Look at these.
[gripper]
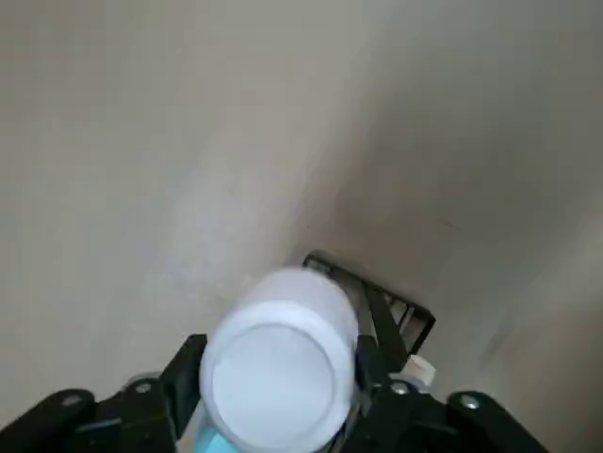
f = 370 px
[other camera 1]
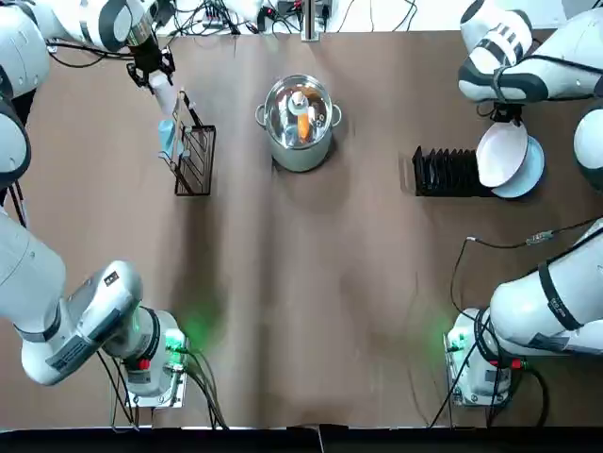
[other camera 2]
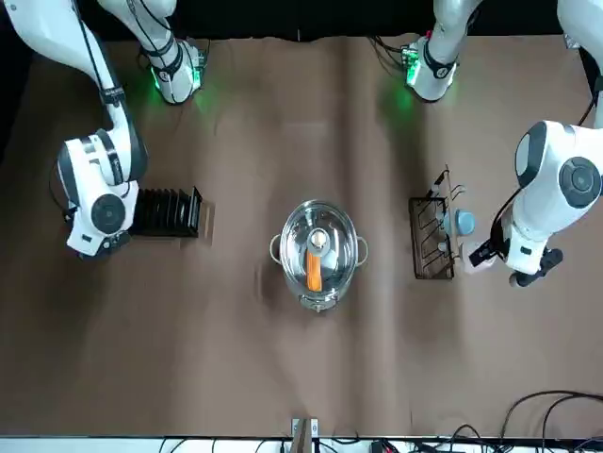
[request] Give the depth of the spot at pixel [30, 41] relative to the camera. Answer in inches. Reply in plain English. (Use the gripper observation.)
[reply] Estimated at 13.1 inches.
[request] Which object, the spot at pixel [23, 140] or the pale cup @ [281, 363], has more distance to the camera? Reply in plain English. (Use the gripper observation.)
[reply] The more distant is the spot at pixel [23, 140].
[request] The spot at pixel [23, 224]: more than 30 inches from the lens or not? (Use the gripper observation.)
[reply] No.
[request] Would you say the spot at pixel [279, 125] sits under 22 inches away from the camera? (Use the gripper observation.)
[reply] Yes.
